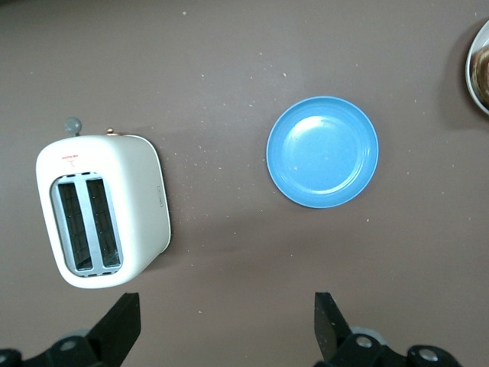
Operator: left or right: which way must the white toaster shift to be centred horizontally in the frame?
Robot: right
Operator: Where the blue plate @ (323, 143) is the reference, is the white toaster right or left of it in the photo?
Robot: left
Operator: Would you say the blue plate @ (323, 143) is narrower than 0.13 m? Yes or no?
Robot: No.
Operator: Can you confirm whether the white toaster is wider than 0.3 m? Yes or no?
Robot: No.
